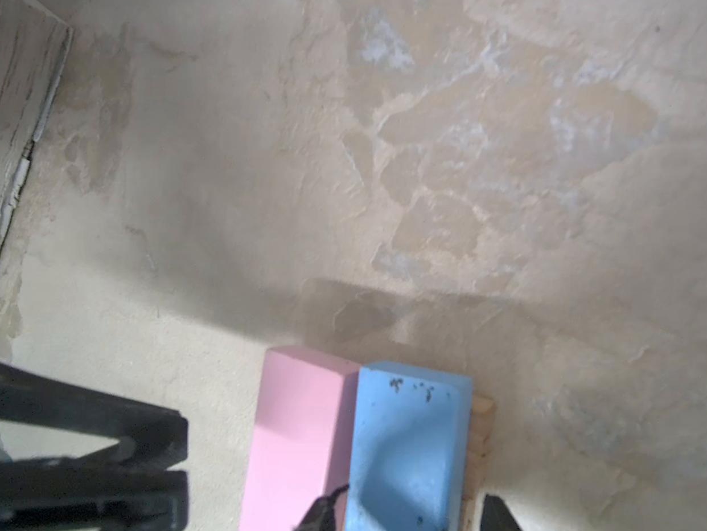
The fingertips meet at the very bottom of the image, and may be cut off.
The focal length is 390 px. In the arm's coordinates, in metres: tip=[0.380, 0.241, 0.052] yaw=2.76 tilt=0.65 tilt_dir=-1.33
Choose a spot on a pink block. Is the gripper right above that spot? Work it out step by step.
Pink block: pixel (298, 465)
Where the gripper would land: (413, 515)
Error right in the image ~ -0.037 m
Error up in the image ~ 0.008 m
Image right, in the arm's axes = (cos(yaw), sin(yaw)) = (cos(2.76), sin(2.76)) = (-0.928, 0.372)
Image up, in the arm's axes = (-sin(yaw), cos(yaw)) = (-0.372, -0.928)
Move = error right * image right + error up * image up = -0.037 * (-0.928, 0.372) + 0.008 * (-0.372, -0.928) = (0.031, -0.021) m
Goal = tip + move = (0.380, 0.241) + (0.031, -0.021) = (0.411, 0.220) m
Length of the move = sqrt(0.031**2 + (-0.021)**2) = 0.037 m
Lined up (within 0.02 m)? 0.037 >= 0.02, so no
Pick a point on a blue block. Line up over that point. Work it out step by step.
Blue block: pixel (412, 415)
Where the gripper would land: (413, 515)
Error right in the image ~ 0.000 m
Error up in the image ~ 0.025 m
Image right, in the arm's axes = (cos(yaw), sin(yaw)) = (cos(2.76), sin(2.76)) = (-0.928, 0.372)
Image up, in the arm's axes = (-sin(yaw), cos(yaw)) = (-0.372, -0.928)
Move = error right * image right + error up * image up = 0.000 * (-0.928, 0.372) + 0.025 * (-0.372, -0.928) = (-0.009, -0.023) m
Goal = tip + move = (0.380, 0.241) + (-0.009, -0.023) = (0.371, 0.218) m
Length of the move = sqrt((-0.009)**2 + (-0.023)**2) = 0.025 m
Already lined up (within 0.02 m)? 0.025 >= 0.02, so no
